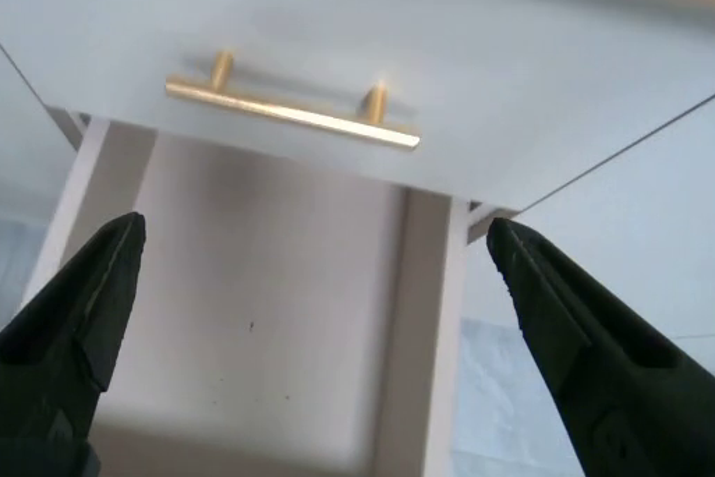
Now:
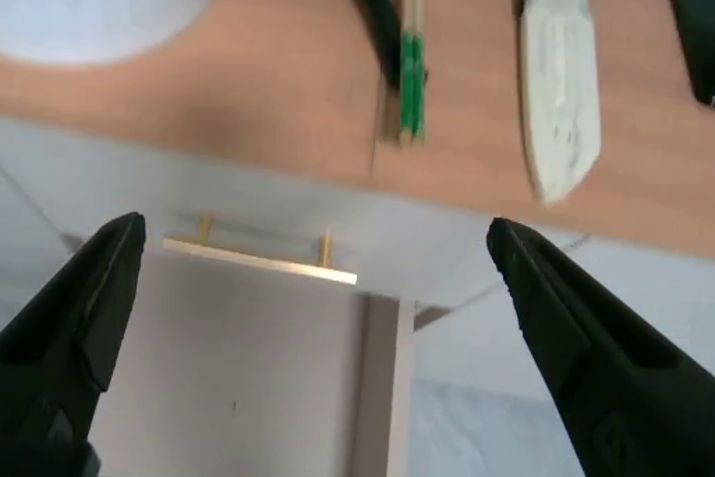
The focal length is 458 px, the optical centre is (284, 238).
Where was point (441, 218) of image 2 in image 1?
[544, 44]
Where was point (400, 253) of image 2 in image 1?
[469, 118]
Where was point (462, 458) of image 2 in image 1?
[489, 400]
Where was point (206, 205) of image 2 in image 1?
[223, 38]
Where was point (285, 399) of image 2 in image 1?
[308, 319]
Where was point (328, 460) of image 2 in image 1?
[355, 387]
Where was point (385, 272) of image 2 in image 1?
[442, 155]
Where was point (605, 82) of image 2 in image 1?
out of view
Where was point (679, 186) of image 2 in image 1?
out of view
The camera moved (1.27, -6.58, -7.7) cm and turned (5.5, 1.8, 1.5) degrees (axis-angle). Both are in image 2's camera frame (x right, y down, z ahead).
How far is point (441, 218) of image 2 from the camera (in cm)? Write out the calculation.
Same point in image 1: (544, 44)
Lens distortion: small
With the camera's turn undone = (544, 44) rotated by (-5.5, -1.8, -1.5) degrees = (512, 91)
Shift in y = 91 - 218 = -127 px
Pixels from centre = 91 - 238 = -147 px
Depth = (focal length * move down - pixels from centre * move ahead) / shift = (458 * (-6.58) - (-147) * (-7.7)) / (-127) = (-3013.64 - 1131.9) / (-127) = -4145.54 / (-127) = 32.6 cm
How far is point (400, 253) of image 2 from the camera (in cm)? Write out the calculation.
Same point in image 1: (469, 118)
Lens distortion: small
With the camera's turn undone = (469, 118) rotated by (-5.5, -1.8, -1.5) degrees = (446, 161)
Shift in y = 161 - 253 = -92 px
Pixels from centre = 161 - 238 = -77 px
Depth = (focal length * move down - pixels from centre * move ahead) / shift = (458 * (-6.58) - (-77) * (-7.7)) / (-92) = (-3013.64 - 592.9) / (-92) = -3606.54 / (-92) = 39.2 cm
